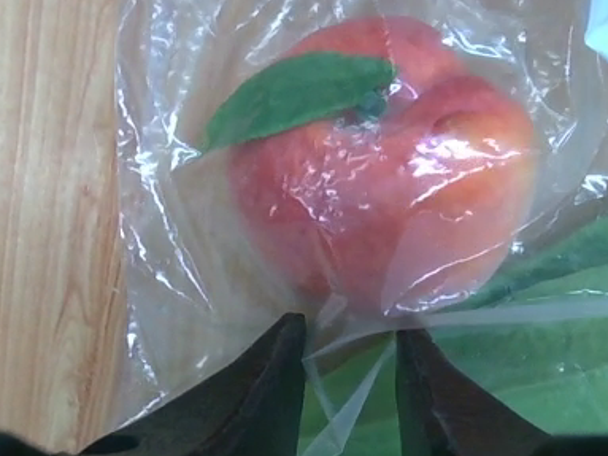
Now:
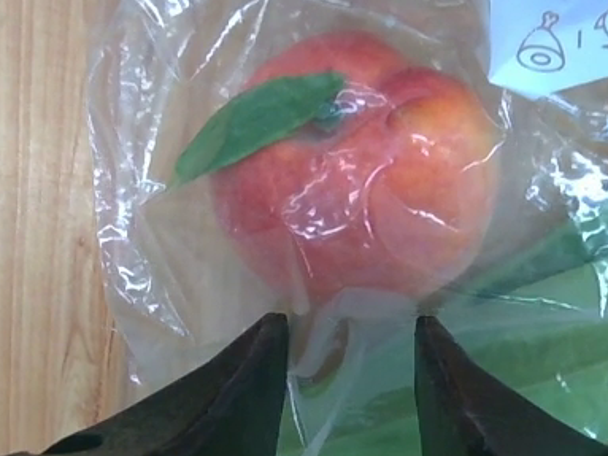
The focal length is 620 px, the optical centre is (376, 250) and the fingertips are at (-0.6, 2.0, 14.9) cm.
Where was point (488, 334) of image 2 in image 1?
[511, 326]
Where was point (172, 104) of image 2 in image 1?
[205, 63]
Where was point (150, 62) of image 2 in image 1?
[183, 18]
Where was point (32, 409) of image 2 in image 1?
[19, 373]
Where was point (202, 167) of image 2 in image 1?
[233, 136]
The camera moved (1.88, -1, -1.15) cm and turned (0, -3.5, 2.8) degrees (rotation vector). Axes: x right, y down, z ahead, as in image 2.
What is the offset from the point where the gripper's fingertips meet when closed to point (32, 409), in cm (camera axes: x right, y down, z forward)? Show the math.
Match in image 1: (19, 373)
Lens distortion: small
Without the rotation = (19, 373) rotated by (0, 3.5, -2.8) degrees = (74, 385)
Shift in x = 74 − 32 = 42 px
Pixels from centre = 74 − 376 = -302 px
Depth = (focal length × move right − pixels from centre × move ahead) ÷ shift = (620 × 1.88 − (-302) × (-1.15)) ÷ 42 = (1165.6 − 347.3) ÷ 42 = 818.3 ÷ 42 = 19.5 cm
Right of the camera = (x − centre x) × depth ÷ focal length = (32 − 376) × 19.5 ÷ 620 = -10.8 cm
Down from the camera = (y − centre y) × depth ÷ focal length = (409 − 250) × 19.5 ÷ 620 = 5.0 cm
From the fingertips = (right, down, depth) − fingertips = (-10.8, 5.0, 19.5) − (-0.6, 2.0, 14.9) = (-10.2, 3.0, 4.6) cm
If I closed now, would that point be between the fingertips? no
